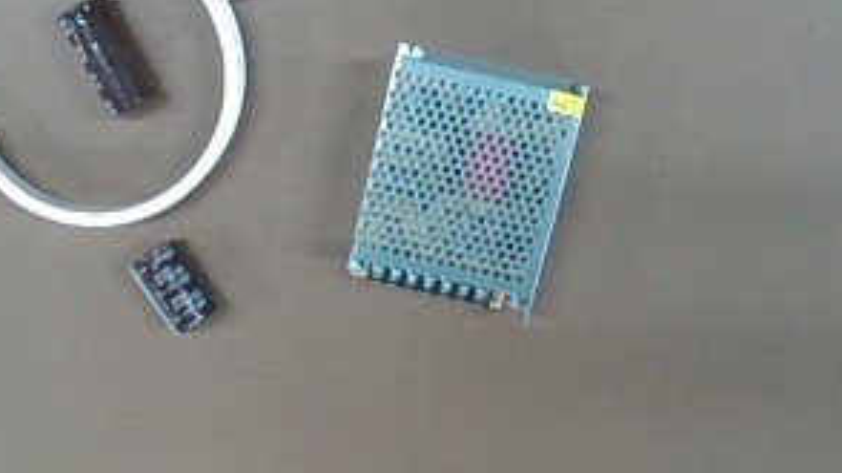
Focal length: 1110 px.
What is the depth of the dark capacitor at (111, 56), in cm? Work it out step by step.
Physical size ≈ 6.2 cm
Edges: (82, 4), (140, 107)
Apparent size = √((140 − 82)² + (107 − 4)²) = 118 px
Distance from the camera = focal length × physical size ÷ apparent size = 1110 × 6.2 ÷ 118 = 58.3 cm
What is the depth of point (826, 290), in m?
0.61
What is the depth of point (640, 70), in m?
0.60
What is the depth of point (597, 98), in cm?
60.2
